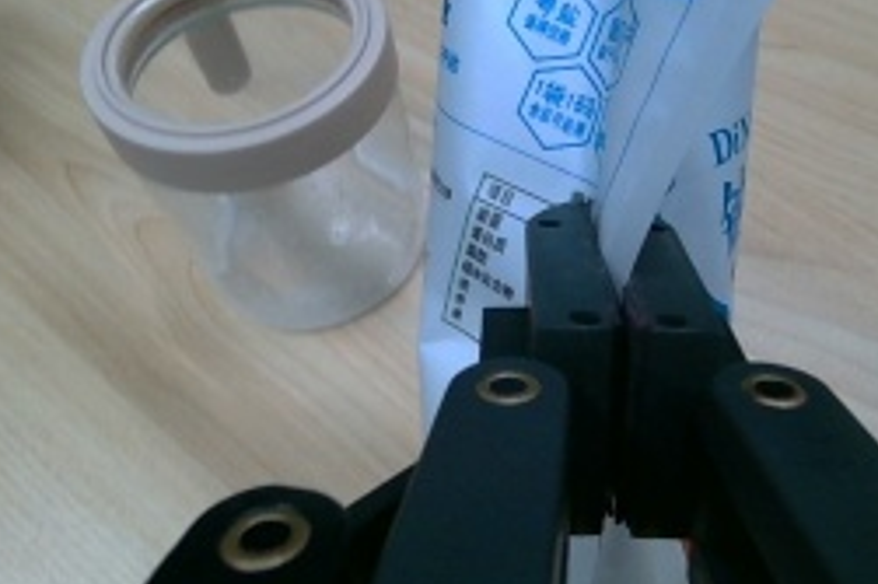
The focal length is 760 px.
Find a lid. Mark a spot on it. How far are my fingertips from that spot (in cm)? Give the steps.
Where the fingertips would meet: pixel (590, 285), depth ≈ 11.2 cm
Lid: pixel (239, 152), depth ≈ 17.7 cm
Forward = object depth - fingertip depth = 17.7 - 11.2 = 6.5 cm
Right of the fingertips ≈ -7.7 cm
Down from the fingertips ≈ -2.7 cm
Straight-line distance = sqrt(forward^2 + right^2 + down^2) = sqrt(6.5^2 + (-7.7)^2 + (-2.7)^2) = 10.4 cm
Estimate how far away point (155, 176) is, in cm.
18.7
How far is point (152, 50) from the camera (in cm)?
21.0
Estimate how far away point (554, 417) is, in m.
0.068
